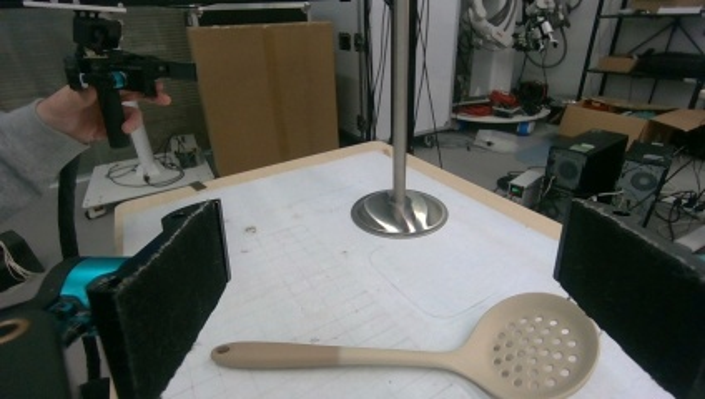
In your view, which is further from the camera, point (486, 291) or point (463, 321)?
point (486, 291)

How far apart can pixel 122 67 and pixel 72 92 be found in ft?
0.233

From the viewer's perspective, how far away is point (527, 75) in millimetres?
3479

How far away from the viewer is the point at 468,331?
0.352 metres

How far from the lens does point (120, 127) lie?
438 millimetres

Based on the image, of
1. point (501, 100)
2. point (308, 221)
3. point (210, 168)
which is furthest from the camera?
point (501, 100)

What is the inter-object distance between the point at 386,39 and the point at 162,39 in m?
1.363

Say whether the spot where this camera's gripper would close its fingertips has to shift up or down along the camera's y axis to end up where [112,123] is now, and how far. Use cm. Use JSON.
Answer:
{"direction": "up", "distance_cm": 9.6}

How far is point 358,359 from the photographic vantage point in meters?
0.321

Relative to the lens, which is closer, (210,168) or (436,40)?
(210,168)

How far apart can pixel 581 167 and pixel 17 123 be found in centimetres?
177.3

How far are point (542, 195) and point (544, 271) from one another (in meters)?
1.466

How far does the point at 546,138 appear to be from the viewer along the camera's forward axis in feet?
9.136

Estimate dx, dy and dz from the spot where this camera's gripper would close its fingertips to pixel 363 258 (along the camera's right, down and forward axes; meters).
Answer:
(0.005, 0.070, 0.351)

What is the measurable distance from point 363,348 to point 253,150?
6.095ft

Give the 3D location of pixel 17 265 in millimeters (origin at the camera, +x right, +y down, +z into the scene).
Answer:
(-1369, 272, 1469)

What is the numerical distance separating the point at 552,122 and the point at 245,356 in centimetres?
343.4

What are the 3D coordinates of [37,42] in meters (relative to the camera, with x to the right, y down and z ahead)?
(-1.695, -0.843, 1.936)

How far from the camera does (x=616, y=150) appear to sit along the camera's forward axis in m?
1.640

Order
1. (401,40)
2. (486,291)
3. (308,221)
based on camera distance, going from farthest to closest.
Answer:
(308,221) > (401,40) > (486,291)

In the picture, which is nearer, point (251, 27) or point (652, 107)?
point (251, 27)

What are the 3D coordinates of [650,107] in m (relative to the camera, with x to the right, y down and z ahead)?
(2.009, -0.617, 2.412)

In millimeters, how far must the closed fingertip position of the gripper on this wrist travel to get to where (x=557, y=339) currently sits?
269

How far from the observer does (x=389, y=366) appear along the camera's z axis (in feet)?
1.057

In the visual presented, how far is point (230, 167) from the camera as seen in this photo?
204.4 centimetres

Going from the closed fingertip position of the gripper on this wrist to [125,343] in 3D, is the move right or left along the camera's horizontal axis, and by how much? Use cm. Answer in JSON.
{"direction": "left", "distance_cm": 4.5}

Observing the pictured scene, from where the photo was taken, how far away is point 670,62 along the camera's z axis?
7.929 ft
